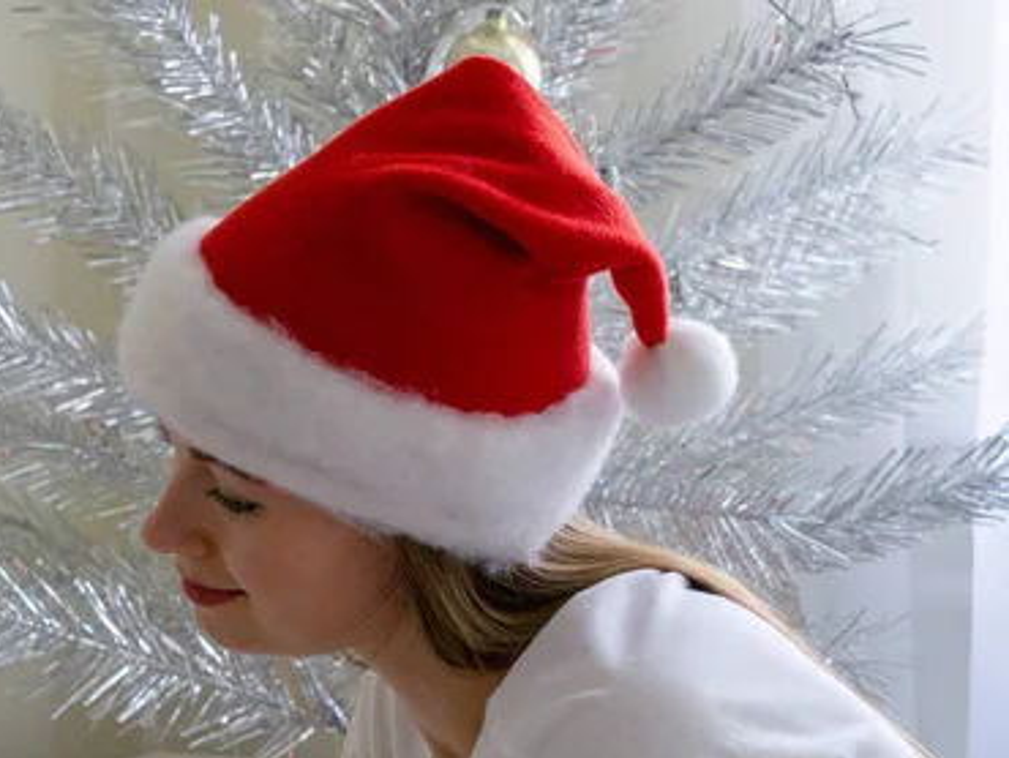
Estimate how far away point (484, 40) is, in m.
3.380
